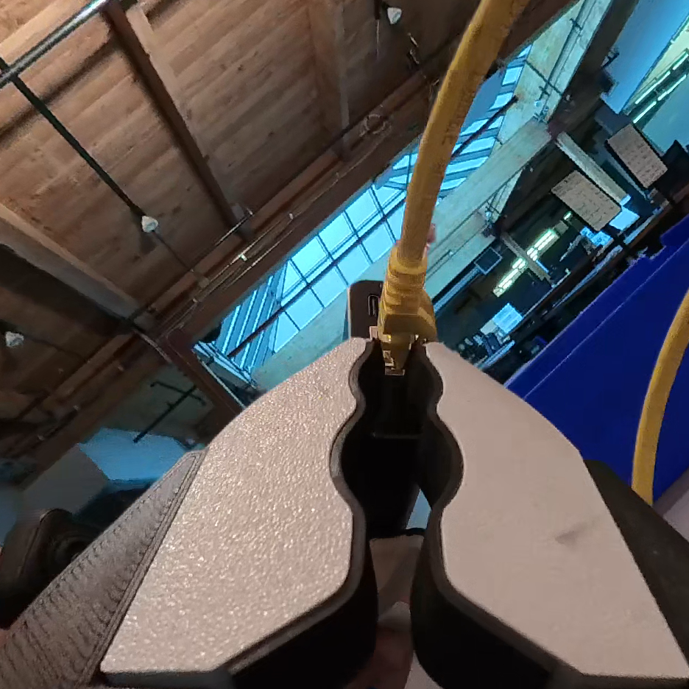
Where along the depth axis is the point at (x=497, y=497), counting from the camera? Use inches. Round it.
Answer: about 3 in
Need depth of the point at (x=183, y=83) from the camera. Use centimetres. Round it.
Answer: about 407 cm
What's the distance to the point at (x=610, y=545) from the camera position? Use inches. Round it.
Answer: about 3 in
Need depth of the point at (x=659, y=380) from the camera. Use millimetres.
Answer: about 144 mm
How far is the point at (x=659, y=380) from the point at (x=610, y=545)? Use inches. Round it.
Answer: about 3 in
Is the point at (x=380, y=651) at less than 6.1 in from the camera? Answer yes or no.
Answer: no
